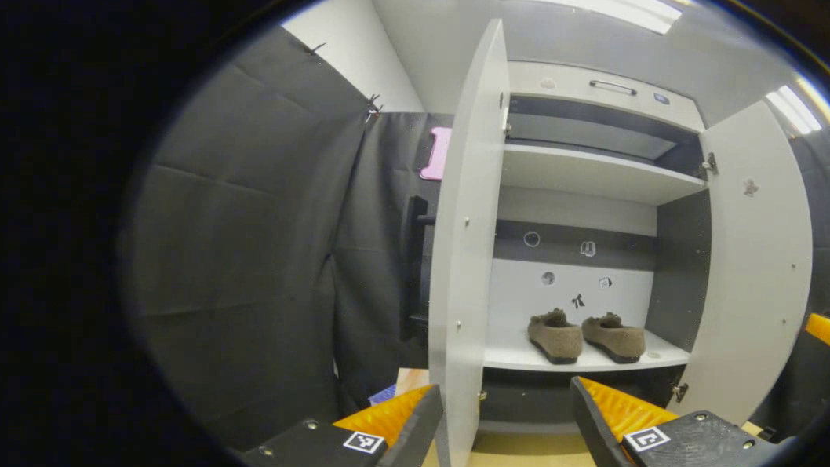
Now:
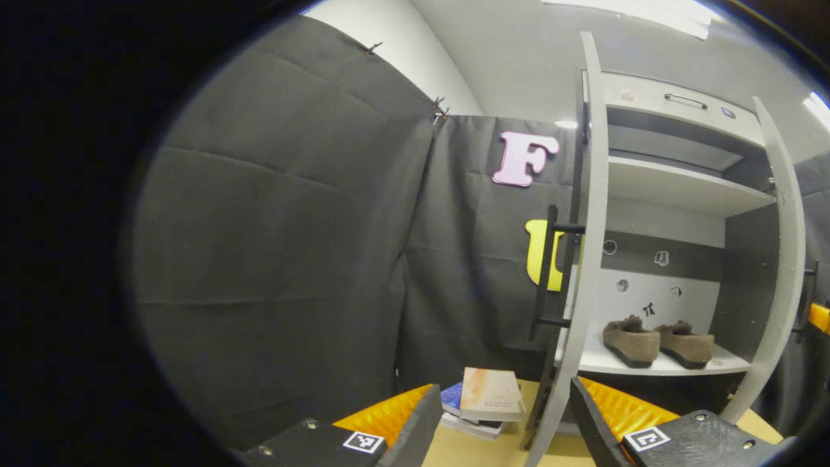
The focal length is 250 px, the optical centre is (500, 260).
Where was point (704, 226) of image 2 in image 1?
[634, 215]
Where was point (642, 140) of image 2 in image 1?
[566, 129]
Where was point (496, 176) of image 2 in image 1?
[423, 173]
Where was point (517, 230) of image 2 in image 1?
hidden
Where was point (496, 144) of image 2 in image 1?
[426, 139]
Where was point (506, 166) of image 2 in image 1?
[433, 161]
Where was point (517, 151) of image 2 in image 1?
[444, 146]
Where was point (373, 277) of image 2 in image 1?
[303, 281]
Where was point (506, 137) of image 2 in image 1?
[436, 133]
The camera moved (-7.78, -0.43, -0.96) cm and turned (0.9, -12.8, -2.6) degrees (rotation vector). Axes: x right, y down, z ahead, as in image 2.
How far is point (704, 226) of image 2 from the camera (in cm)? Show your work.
In image 1: (634, 215)
Lens distortion: too large to triangulate
Depth ~ 60.7 cm
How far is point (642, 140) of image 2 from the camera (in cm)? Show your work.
In image 1: (566, 129)
Lens distortion: too large to triangulate
Depth ~ 53.7 cm
